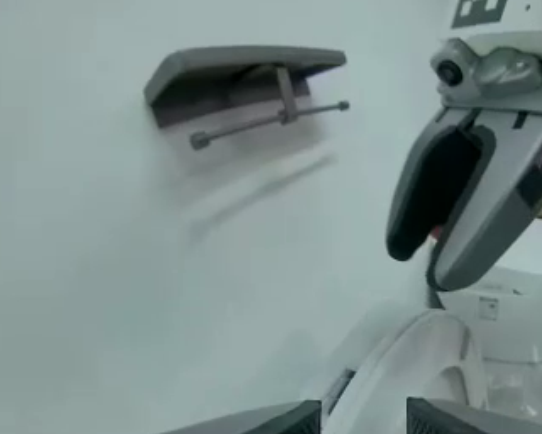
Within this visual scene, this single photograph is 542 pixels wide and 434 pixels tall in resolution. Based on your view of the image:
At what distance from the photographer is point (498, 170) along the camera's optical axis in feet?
0.268

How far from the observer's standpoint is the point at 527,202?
0.235ft

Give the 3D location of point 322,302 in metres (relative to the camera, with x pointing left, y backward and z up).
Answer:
(-0.094, -0.475, -0.166)

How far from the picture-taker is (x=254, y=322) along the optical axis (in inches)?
15.34

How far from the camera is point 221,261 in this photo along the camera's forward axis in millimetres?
369

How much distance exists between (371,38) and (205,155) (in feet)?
1.942

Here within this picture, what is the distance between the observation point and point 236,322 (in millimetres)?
371

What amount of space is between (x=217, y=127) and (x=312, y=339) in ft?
1.287

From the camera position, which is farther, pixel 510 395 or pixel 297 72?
pixel 510 395

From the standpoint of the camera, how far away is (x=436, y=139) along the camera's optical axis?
0.139 m

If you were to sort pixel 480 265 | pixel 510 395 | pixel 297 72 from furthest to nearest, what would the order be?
pixel 510 395, pixel 297 72, pixel 480 265

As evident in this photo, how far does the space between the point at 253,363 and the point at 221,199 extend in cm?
25.4

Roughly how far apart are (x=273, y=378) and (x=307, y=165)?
15.09 inches

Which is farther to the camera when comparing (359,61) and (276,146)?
(359,61)

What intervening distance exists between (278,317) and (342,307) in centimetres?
17.1

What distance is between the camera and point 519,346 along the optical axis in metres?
0.550

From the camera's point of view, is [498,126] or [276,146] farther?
[276,146]

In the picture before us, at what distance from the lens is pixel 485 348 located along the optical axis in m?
0.660

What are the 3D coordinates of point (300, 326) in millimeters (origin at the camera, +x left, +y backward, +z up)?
(-46, -440, -196)

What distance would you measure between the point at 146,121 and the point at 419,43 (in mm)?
1040

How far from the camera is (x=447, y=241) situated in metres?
0.099

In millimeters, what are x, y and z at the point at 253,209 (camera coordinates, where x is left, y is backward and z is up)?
(27, -405, 12)

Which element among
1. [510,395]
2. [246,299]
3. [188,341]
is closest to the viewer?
[188,341]
